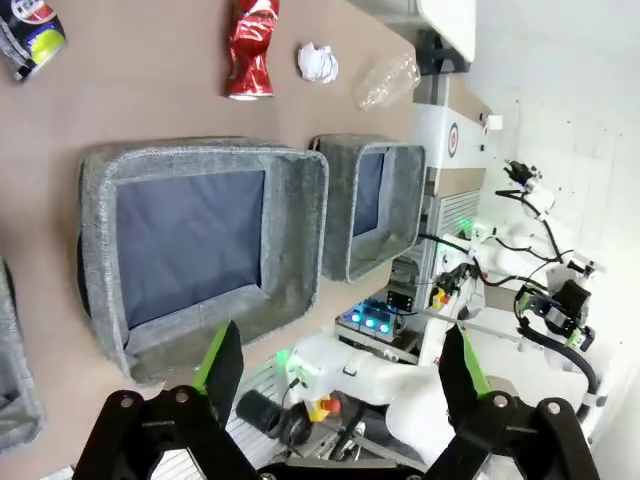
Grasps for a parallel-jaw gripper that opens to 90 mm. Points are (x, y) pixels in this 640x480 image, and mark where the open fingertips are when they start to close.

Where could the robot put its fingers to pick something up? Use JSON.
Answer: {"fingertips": [[316, 38], [318, 92]]}

